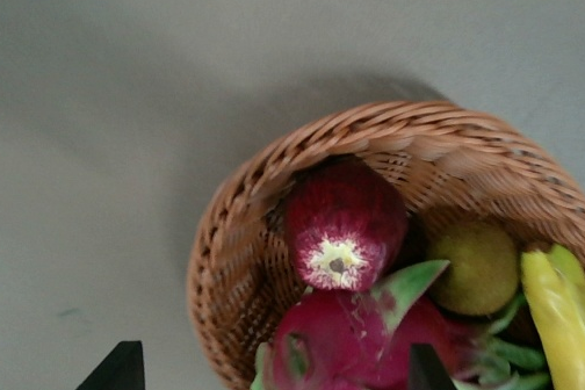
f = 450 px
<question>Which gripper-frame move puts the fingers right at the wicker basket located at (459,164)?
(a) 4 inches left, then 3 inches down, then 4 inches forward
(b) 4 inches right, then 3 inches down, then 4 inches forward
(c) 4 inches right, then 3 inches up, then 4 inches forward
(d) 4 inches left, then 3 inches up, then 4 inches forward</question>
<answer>c</answer>
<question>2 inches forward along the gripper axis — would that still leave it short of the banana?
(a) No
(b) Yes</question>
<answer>b</answer>
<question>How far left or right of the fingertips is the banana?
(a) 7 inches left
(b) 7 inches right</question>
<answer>b</answer>
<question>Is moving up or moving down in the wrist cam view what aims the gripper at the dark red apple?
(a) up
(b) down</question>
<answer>a</answer>
